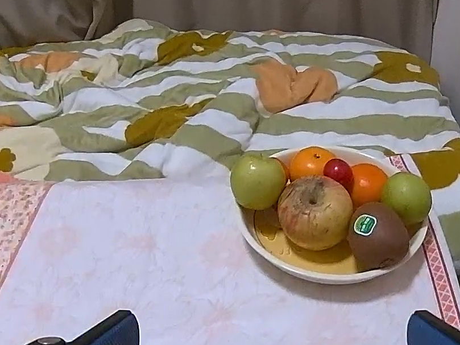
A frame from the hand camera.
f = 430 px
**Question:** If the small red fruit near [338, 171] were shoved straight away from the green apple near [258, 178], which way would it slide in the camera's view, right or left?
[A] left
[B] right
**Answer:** [B]

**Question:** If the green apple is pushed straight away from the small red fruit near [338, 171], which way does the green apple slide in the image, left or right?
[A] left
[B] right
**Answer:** [A]

